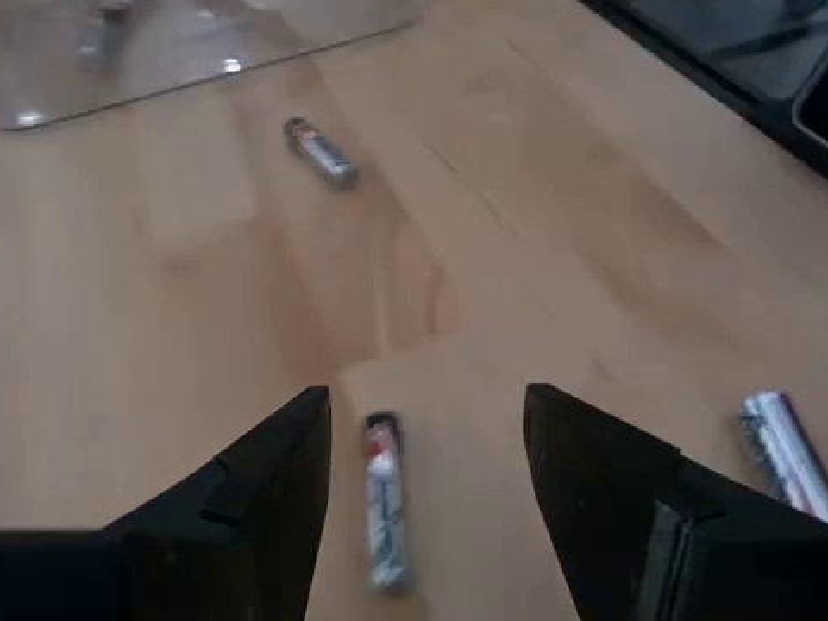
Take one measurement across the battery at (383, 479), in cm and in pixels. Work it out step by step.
Actual size: about 4.5 cm
Edges: (380, 412), (390, 588)
Size in the image = sqrt((390 - 380)^2 + (588 - 412)^2) = 176 px
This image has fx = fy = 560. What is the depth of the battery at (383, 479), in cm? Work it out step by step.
Depth = focal length * actual size / size in the image = 560 * 4.5 / 176 = 14.3 cm
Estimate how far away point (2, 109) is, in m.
0.279
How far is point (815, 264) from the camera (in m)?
0.182
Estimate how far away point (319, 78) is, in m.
0.274
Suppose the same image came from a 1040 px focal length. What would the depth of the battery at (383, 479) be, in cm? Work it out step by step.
Depth = focal length * actual size / size in the image = 1040 * 4.5 / 176 = 26.6 cm
